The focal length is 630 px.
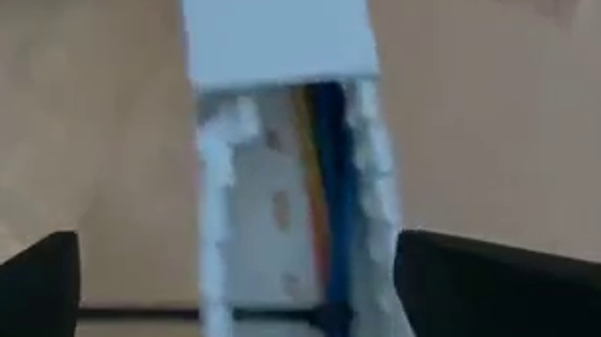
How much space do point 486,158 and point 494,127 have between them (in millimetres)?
12

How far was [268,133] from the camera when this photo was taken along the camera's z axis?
0.213 m

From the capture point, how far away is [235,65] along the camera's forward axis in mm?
164

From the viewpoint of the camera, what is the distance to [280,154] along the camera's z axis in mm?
211

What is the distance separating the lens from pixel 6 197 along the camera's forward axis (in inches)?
7.71

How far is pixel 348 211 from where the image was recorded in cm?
20.6

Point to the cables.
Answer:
[320,219]

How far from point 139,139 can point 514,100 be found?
0.127m

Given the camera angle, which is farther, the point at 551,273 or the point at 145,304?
the point at 145,304

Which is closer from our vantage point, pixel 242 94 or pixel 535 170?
pixel 242 94

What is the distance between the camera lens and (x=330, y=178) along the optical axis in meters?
0.210

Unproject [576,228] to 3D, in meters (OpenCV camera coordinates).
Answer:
(0.084, 0.019, 0.214)

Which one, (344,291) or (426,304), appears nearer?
(426,304)

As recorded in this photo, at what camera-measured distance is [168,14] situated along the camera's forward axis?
22.5 cm

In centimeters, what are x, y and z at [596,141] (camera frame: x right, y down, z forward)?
(9.5, -0.9, 22.5)

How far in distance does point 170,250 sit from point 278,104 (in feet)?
0.202

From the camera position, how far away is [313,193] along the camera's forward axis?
208 mm

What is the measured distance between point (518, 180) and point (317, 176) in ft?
0.210
